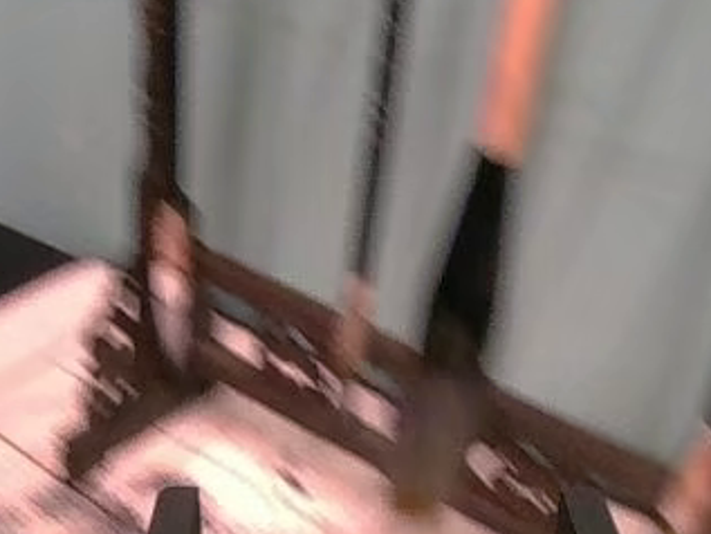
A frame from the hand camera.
How far is point (84, 330) to point (476, 102) (m)? Roughly is fine.
0.28 m.
For this image, determine the depth of point (12, 319). In m, please. Roughly is fine.
0.54 m.
Depth to point (615, 117), please. In m, please. Roughly is fine.
0.37 m.
how far away is point (678, 308) from the camera in this shot
In m, please. Roughly is fine.
0.38 m.
which of point (247, 178) and point (579, 333) does the camera see from farther away
Point (247, 178).
